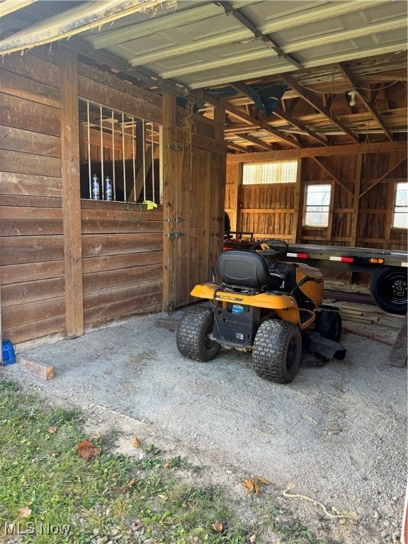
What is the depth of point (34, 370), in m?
3.193
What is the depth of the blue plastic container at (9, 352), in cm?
341.2
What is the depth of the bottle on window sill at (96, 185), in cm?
433.0
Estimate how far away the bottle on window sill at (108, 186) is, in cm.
454.7
